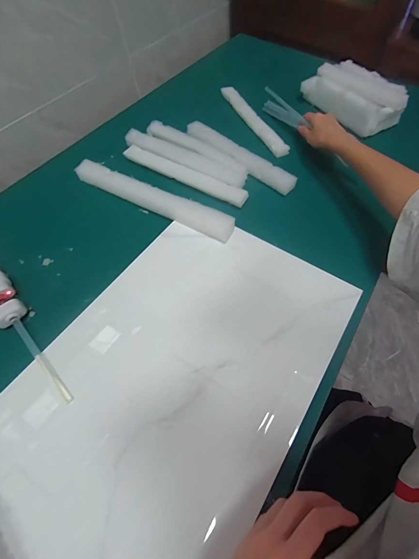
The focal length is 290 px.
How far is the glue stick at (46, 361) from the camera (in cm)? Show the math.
Edges: (14, 321), (71, 401)
Physical span ≈ 11.5 cm
Span in the image = √((71 - 14)² + (401 - 321)²) = 98 px
Depth = focal length · physical span / span in the image = 290 · 11.5 / 98 = 34.0 cm
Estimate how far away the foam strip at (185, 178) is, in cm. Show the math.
Edges: (124, 151), (246, 200)
Physical span ≈ 22.9 cm
Span in the image = √((246 - 124)² + (200 - 151)²) = 131 px
Depth = focal length · physical span / span in the image = 290 · 22.9 / 131 = 50.7 cm
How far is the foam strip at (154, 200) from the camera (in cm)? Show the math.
Edges: (78, 165), (233, 232)
Physical span ≈ 27.0 cm
Span in the image = √((233 - 78)² + (232 - 165)²) = 169 px
Depth = focal length · physical span / span in the image = 290 · 27.0 / 169 = 46.3 cm
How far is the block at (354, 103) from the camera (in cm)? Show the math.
Edges: (305, 79), (397, 123)
Physical span ≈ 21.3 cm
Span in the image = √((397 - 305)² + (123 - 79)²) = 102 px
Depth = focal length · physical span / span in the image = 290 · 21.3 / 102 = 60.6 cm
